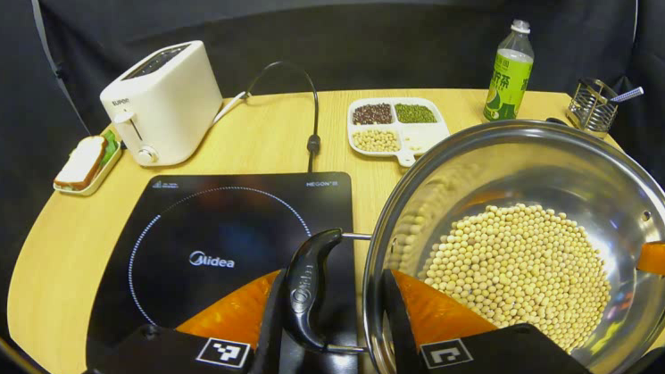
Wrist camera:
Of point (501, 314) and point (231, 270), the more distant from the viewpoint is point (231, 270).
Point (440, 133) has a depth from the camera of 41.0 centimetres.
In this photo, of point (502, 93) and point (429, 230), the one closer to the camera is point (429, 230).
The depth at point (561, 8) is 40.5 centimetres.
Seen from the camera, point (559, 47) lies at a depth of 44.1 centimetres.
